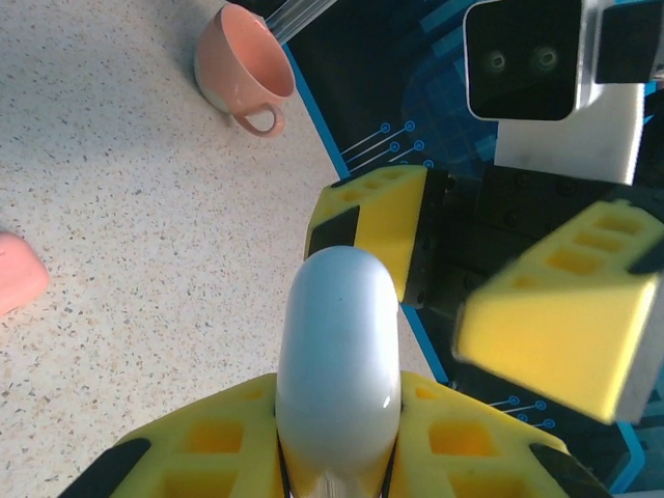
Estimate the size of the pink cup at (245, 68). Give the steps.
Actual span: about 11.1 cm
Opposite edges: (201, 37), (286, 97)
Apparent span = sqrt((286 - 201)^2 + (97 - 37)^2) = 104 px
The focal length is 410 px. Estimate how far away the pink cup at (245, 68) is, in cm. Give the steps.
Distance = focal length * actual span / apparent span = 410 * 11.1 / 104 = 43.8 cm
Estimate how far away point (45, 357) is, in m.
0.24
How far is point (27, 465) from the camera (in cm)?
22.0
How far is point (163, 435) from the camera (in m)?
0.06
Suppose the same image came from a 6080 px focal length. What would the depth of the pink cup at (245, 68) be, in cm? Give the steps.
Distance = focal length * actual span / apparent span = 6080 * 11.1 / 104 = 648.9 cm
